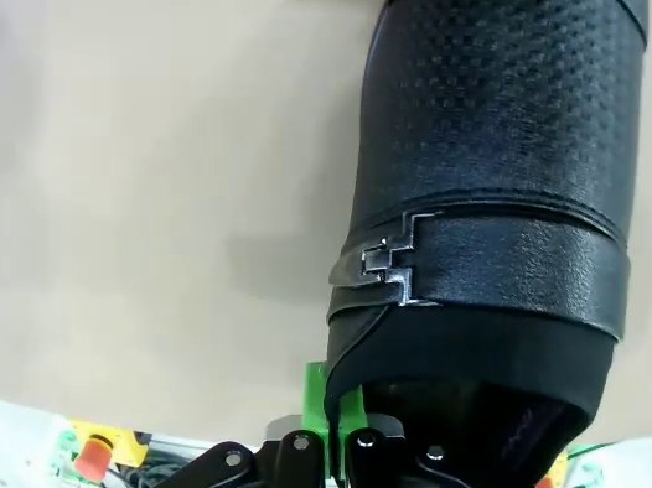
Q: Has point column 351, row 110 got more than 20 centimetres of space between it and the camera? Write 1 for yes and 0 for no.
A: 0
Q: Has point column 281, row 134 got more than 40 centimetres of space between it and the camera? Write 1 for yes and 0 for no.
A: 0
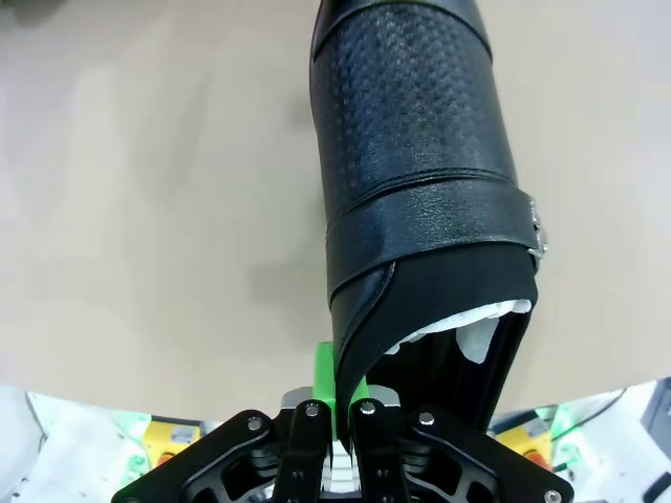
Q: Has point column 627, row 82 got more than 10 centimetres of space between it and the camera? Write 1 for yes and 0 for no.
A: 1
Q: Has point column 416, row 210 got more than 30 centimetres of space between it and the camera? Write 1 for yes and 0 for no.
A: 0
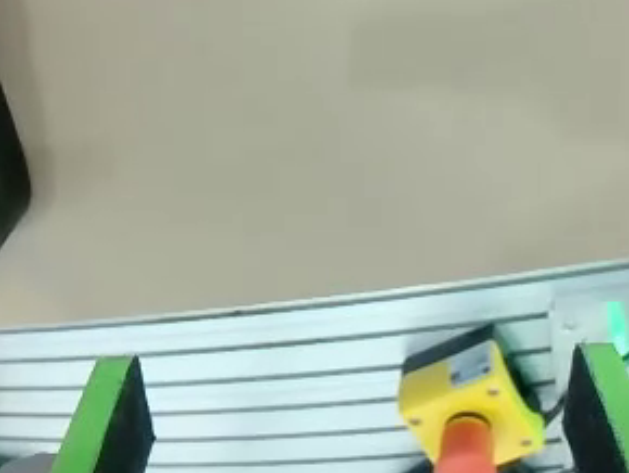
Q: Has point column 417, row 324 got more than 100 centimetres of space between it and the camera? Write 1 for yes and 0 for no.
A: 0
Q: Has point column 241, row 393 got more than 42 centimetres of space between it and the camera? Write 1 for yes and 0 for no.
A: 1
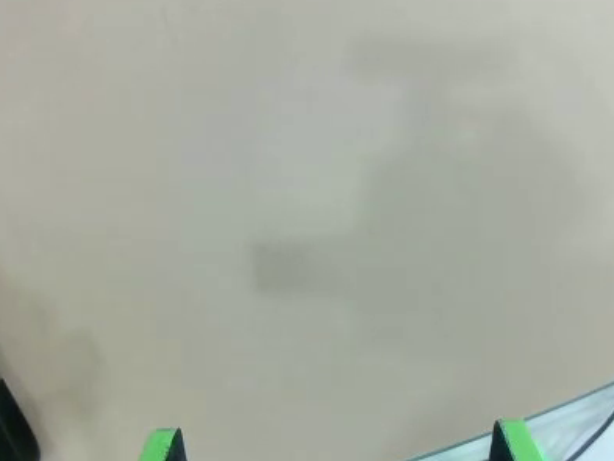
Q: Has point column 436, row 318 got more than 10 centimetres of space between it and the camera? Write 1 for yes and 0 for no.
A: 1
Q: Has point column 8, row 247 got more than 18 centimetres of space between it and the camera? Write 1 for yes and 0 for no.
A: 1
